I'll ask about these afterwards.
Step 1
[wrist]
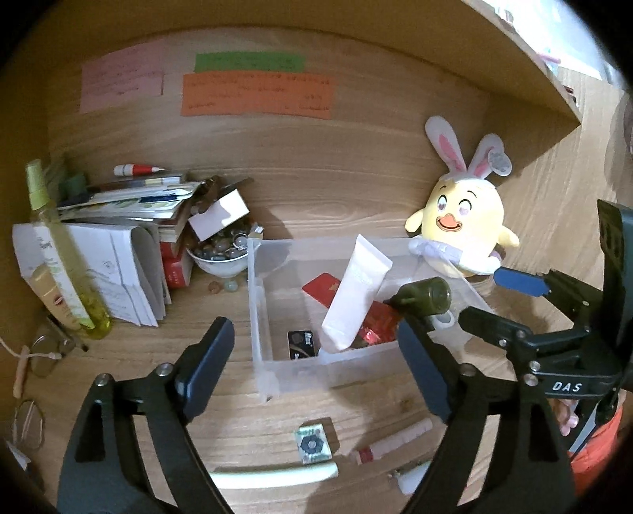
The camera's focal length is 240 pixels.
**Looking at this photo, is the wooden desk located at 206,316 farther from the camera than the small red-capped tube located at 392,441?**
yes

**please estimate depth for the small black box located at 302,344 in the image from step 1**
approximately 9.7 inches

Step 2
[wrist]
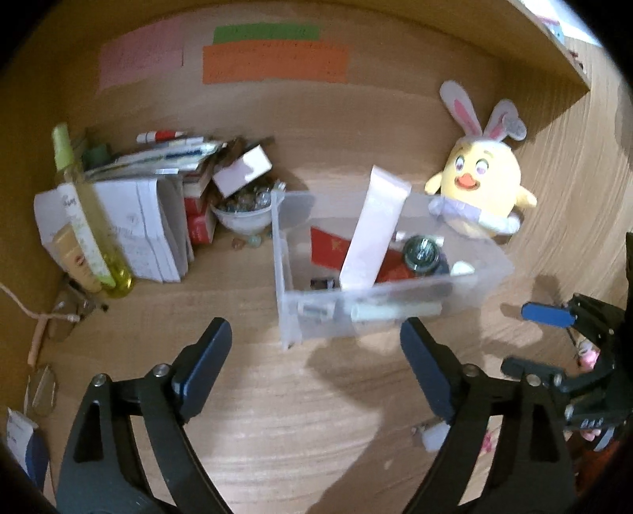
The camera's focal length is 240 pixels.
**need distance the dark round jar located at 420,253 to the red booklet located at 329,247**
approximately 3.9 inches

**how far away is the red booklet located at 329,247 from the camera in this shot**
approximately 9.5 inches

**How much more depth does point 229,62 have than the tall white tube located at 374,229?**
approximately 2.3 inches

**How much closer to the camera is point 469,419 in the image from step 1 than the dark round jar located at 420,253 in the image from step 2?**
7.8 inches

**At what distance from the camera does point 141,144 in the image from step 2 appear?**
approximately 10.5 inches

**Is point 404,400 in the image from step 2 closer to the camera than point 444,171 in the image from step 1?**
yes

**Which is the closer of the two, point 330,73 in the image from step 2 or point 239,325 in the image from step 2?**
point 239,325 in the image from step 2

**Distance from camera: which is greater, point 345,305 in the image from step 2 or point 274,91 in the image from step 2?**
point 274,91 in the image from step 2

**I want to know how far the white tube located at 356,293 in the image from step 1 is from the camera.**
approximately 7.0 inches

